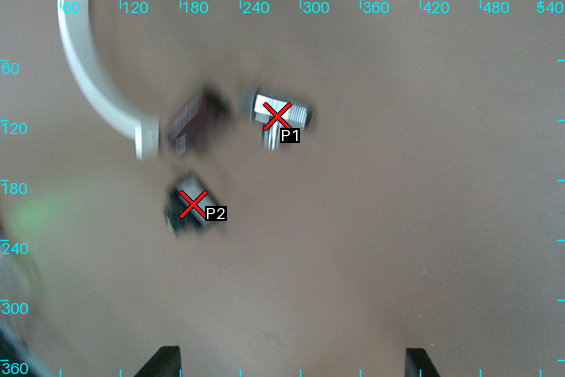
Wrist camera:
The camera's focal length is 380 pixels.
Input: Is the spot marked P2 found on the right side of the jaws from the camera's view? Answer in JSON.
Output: {"estimate": false}
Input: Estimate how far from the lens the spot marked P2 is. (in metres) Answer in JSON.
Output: {"estimate_m": 0.359}
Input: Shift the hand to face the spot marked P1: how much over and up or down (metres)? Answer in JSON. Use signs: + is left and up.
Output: {"left_m": 0.022, "up_m": 0.136}
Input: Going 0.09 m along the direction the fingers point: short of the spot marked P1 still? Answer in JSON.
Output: {"estimate": true}
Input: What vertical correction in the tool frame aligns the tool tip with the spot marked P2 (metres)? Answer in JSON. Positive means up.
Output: {"up_m": 0.064}
